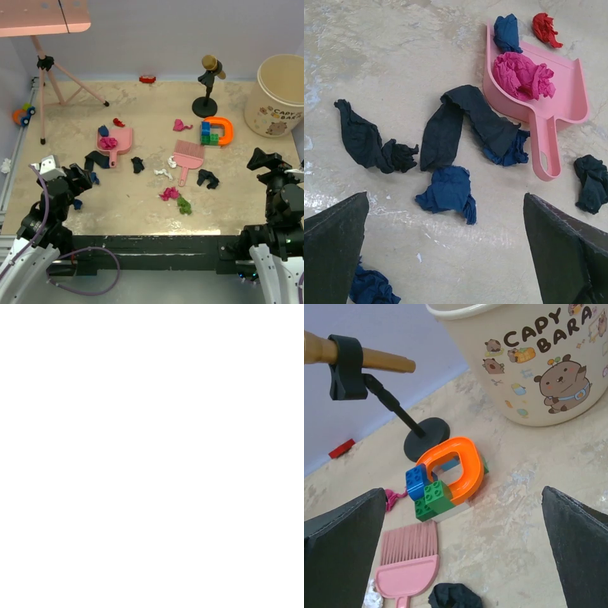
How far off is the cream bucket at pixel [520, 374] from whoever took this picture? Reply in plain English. Maybe 35.6 cm.
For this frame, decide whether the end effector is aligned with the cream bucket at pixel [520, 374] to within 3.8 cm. Nope
